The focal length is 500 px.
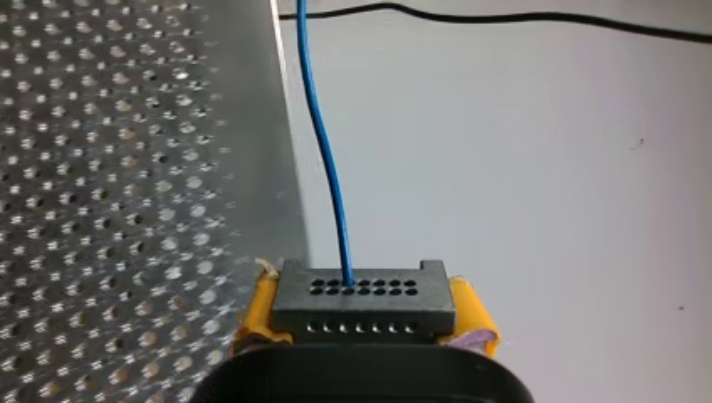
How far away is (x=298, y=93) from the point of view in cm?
38.2

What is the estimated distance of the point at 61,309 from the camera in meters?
0.328

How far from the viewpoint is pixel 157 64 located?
0.362 metres

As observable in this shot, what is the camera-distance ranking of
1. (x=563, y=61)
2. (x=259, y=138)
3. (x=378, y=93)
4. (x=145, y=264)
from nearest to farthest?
(x=145, y=264) → (x=259, y=138) → (x=378, y=93) → (x=563, y=61)

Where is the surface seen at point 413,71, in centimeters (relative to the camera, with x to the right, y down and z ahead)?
(4.4, -11.4, 40.0)

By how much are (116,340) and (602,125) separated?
0.406 meters

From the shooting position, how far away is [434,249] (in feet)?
1.249

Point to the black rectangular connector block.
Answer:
(365, 301)

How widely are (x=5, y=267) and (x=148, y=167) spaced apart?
0.356ft

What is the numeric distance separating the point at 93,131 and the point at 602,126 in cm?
39.4

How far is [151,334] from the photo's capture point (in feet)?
1.097

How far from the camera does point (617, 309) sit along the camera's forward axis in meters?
0.402

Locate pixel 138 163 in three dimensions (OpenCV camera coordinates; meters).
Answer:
(-0.151, -0.036, 0.349)

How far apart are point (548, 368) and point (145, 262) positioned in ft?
0.992

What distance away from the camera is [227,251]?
35.0 cm

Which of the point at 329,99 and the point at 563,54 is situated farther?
the point at 563,54

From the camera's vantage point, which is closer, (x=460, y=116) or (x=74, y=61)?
(x=74, y=61)

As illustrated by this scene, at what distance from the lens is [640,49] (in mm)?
445
